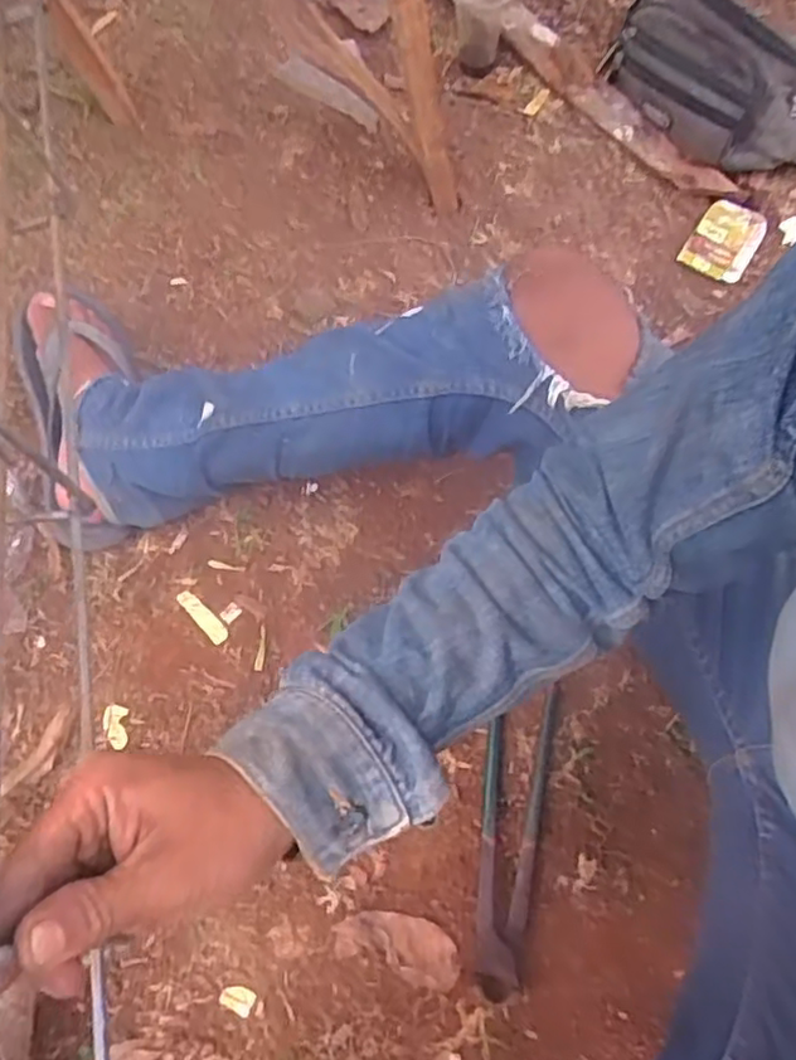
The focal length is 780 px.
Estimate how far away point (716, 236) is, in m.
0.859
